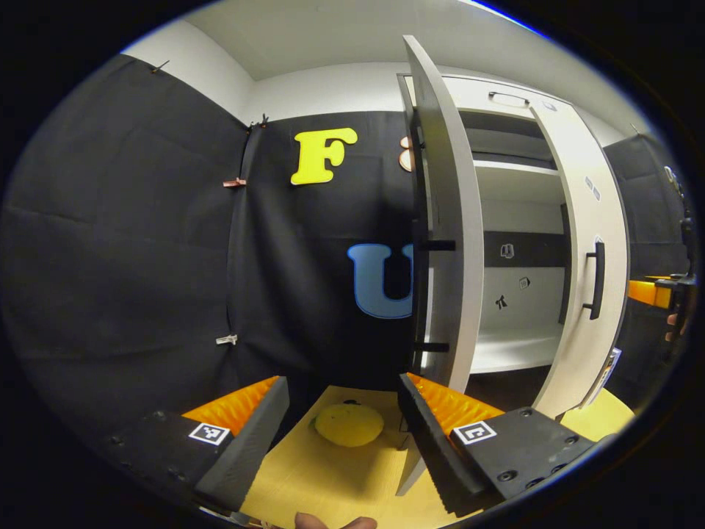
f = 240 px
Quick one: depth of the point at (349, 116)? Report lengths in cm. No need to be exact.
roughly 97 centimeters
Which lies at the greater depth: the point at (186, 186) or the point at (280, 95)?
the point at (280, 95)
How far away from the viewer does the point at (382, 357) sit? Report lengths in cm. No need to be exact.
roughly 91 centimeters
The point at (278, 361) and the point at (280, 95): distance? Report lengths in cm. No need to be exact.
roughly 168 centimeters
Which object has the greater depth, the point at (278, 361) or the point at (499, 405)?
the point at (278, 361)
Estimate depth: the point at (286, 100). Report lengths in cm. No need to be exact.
roughly 101 centimeters
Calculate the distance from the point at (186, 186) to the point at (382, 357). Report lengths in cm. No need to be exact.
roughly 108 centimeters
